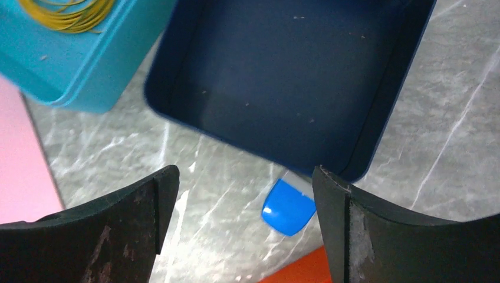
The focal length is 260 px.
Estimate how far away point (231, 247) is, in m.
0.248
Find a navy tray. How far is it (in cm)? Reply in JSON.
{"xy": [278, 73], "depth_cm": 24.6}
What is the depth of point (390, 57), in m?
0.236
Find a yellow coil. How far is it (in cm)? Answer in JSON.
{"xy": [77, 22], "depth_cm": 24.8}
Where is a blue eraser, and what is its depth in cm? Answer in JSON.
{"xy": [289, 209], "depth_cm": 22.4}
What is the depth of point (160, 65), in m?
0.207
